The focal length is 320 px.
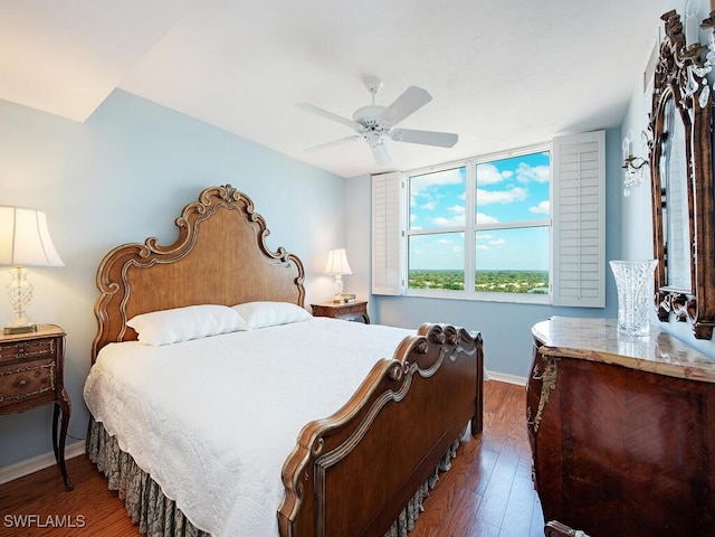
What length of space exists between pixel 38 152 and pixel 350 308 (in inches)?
117

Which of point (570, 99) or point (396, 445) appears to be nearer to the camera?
point (396, 445)

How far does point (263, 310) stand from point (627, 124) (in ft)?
11.1

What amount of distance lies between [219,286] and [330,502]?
7.48ft

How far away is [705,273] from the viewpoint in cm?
109

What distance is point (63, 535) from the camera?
1.50 metres

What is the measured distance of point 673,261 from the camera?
1.43 meters

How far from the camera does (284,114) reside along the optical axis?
2.66 m

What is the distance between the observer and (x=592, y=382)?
1.16m

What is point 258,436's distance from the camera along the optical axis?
3.35ft

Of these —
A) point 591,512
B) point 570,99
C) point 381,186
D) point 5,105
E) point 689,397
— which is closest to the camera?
point 689,397

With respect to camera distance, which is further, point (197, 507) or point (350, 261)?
point (350, 261)

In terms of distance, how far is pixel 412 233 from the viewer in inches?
165

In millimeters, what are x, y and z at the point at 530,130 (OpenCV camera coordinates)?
(1628, -1301, 2973)

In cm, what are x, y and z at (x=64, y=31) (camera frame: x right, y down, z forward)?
(-132, -106, 142)

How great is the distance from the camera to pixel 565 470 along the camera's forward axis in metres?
1.22

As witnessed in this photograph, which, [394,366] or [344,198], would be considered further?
[344,198]

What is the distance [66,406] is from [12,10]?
1.94m

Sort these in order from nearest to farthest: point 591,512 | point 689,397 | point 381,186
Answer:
point 689,397, point 591,512, point 381,186

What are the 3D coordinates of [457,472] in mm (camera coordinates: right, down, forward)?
(623, 1271, 1965)

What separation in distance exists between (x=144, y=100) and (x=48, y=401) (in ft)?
7.13

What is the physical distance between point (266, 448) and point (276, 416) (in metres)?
0.15

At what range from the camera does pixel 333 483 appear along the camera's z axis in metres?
1.01
